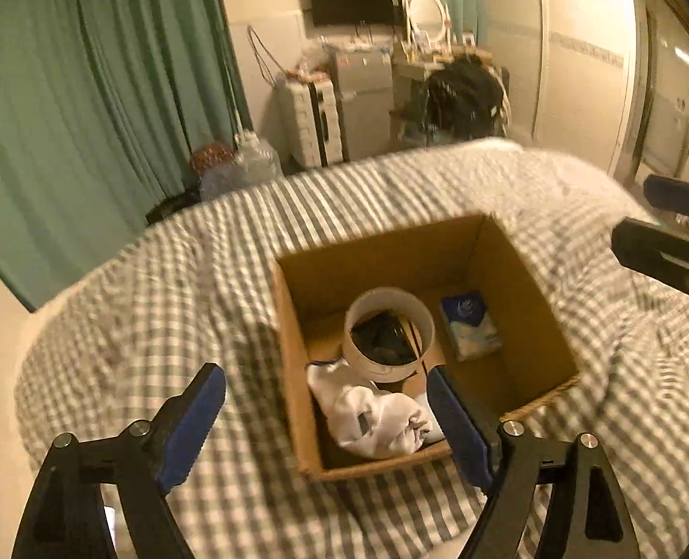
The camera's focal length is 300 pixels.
<question>Would the point at (145, 292) be farther from the viewpoint than the point at (430, 526)? Return a boolean.</question>
<answer>True</answer>
<question>Measure how far the point at (200, 415) and the point at (231, 200) are from each other. (in inches) Roughly is fine.</question>
<answer>17</answer>
<question>Depth to the point at (356, 82), please. (in inches) Roughly is fine.</question>
<answer>63</answer>
<question>Which of the point at (200, 415) and the point at (269, 98) is the camera farther from?</question>
<answer>point at (269, 98)</answer>
<question>Between the point at (231, 200) and the point at (550, 294), which is further from where the shot was taken?</question>
<answer>point at (231, 200)</answer>
